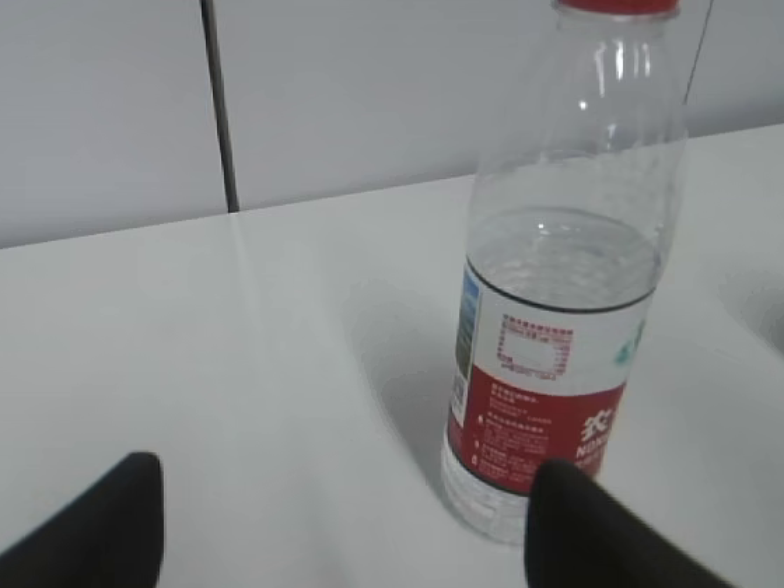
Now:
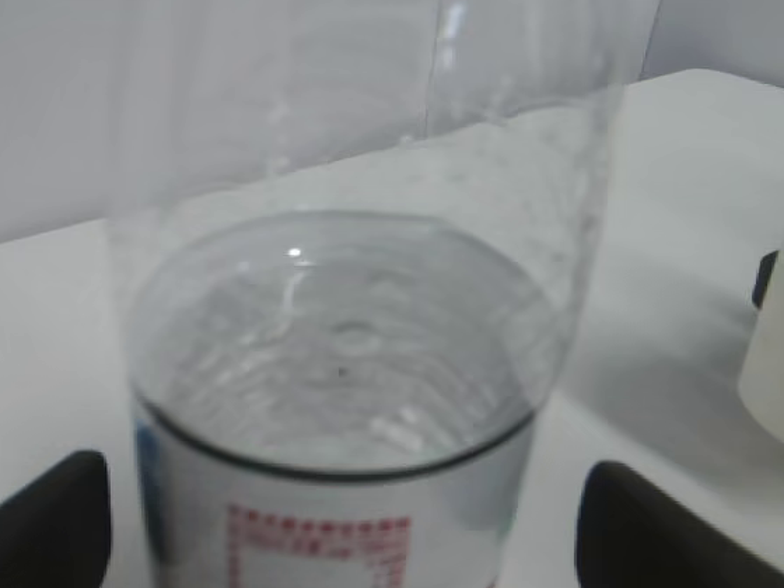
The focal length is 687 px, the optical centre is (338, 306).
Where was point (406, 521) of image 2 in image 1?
[571, 331]
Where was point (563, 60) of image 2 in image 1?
out of view
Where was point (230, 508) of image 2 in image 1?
[504, 315]
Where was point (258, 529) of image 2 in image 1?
[514, 325]
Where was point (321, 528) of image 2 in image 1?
[537, 328]
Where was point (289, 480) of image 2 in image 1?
[529, 306]
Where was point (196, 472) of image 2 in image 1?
[493, 301]
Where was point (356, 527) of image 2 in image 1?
[551, 329]
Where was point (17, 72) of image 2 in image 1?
[378, 81]
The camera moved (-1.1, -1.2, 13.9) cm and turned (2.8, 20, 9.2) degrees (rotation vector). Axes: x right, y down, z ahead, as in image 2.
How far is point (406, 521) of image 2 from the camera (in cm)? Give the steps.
Same point in image 1: (571, 331)
Lens distortion: small
With the camera's turn undone = (571, 331) rotated by (-2.8, -20, -9.2) degrees = (328, 346)
Parallax in y = 346 − 521 = -175 px
Pixels from centre = 346 − 306 = 40 px
Depth = (focal length × move down − pixels from centre × move ahead) ÷ parallax = (687 × (-1.2) − 40 × 13.9) ÷ (-175) = (-824.4 − 556) ÷ (-175) = -1380.4 ÷ (-175) = 7.9 cm
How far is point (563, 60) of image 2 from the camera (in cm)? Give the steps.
Same point in image 1: out of view, so can't triangulate
Depth by eye ≈ 61.8 cm
